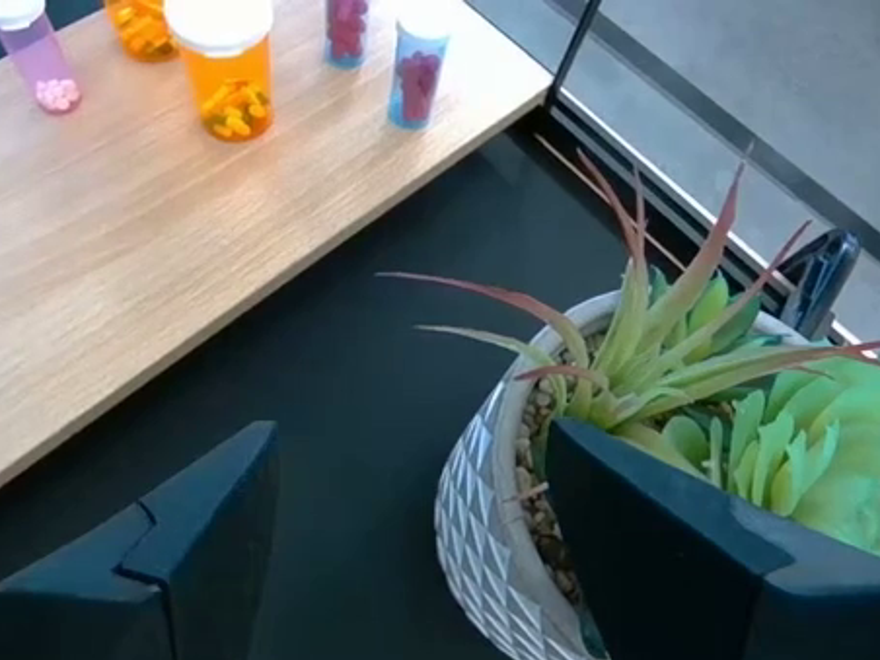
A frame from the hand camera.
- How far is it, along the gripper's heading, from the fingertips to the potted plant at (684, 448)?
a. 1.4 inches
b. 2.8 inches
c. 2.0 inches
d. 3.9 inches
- c. 2.0 inches
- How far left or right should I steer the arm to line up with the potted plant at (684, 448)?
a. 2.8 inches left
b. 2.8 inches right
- b. 2.8 inches right
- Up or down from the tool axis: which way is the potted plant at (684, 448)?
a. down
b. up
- a. down
